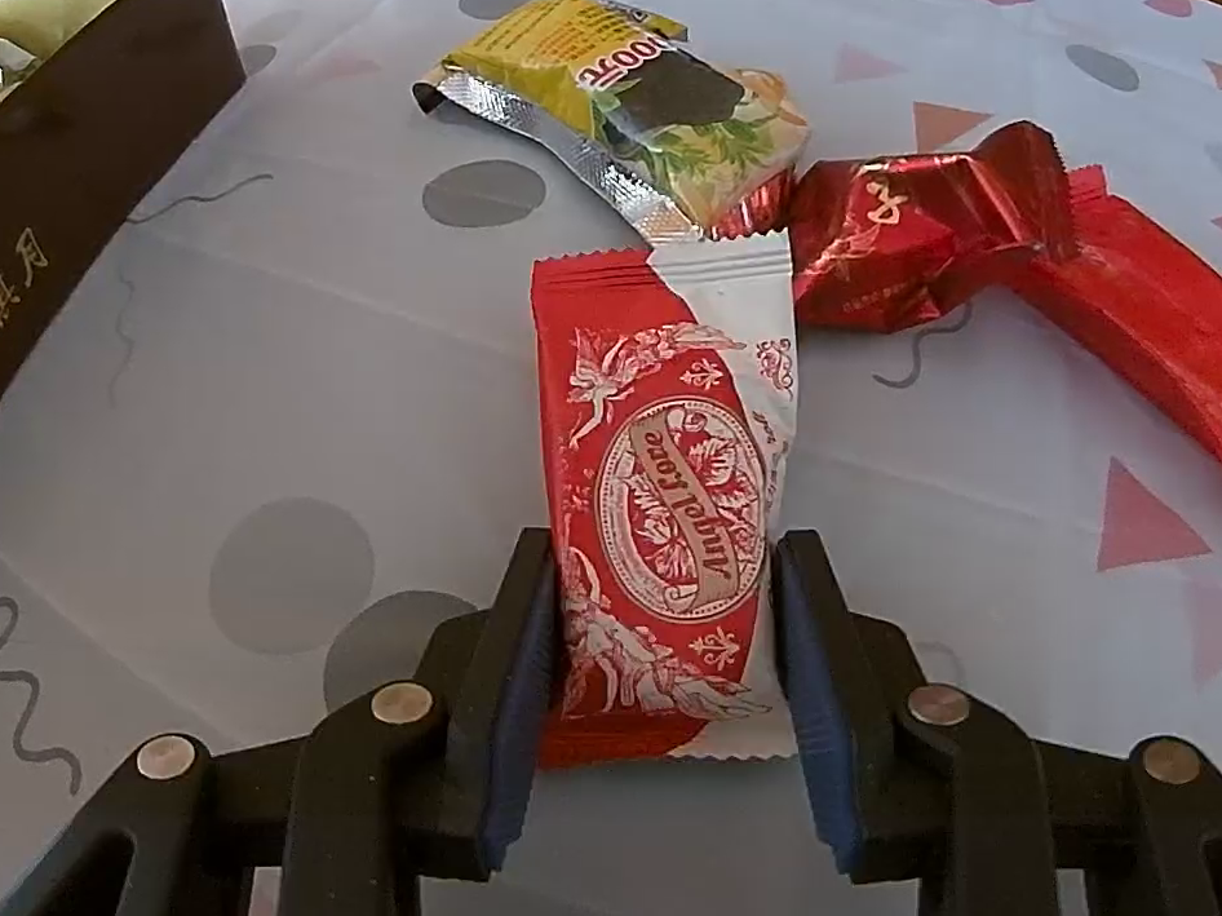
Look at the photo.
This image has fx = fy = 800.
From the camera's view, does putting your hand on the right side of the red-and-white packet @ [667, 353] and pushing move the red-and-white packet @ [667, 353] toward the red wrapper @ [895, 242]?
No.
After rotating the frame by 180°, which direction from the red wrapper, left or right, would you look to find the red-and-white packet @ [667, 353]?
Right.
